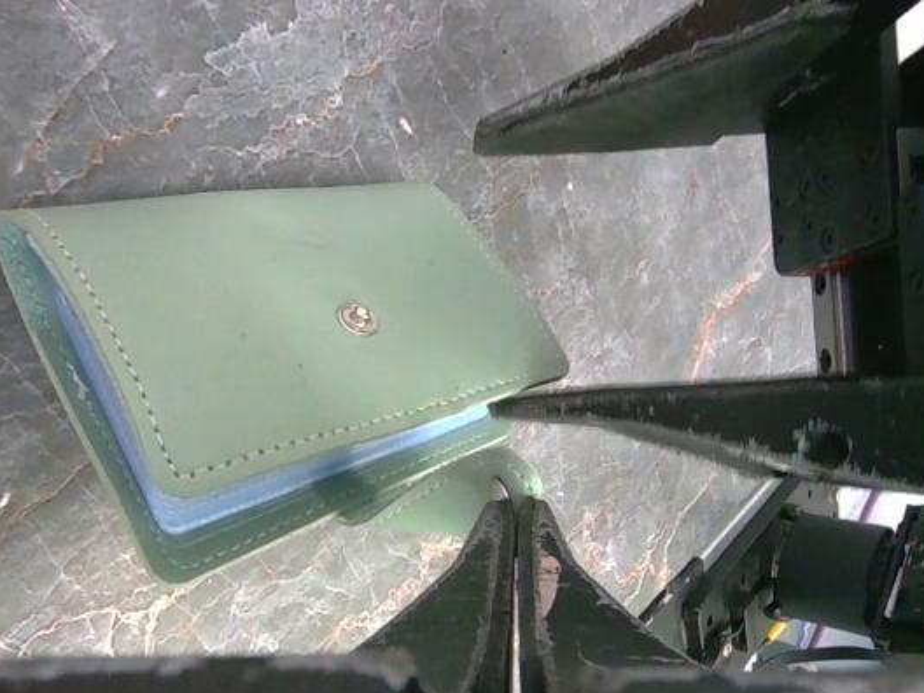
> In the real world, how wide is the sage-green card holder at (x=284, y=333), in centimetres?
~7.6 centimetres
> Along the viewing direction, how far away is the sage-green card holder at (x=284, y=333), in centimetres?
~14.8 centimetres
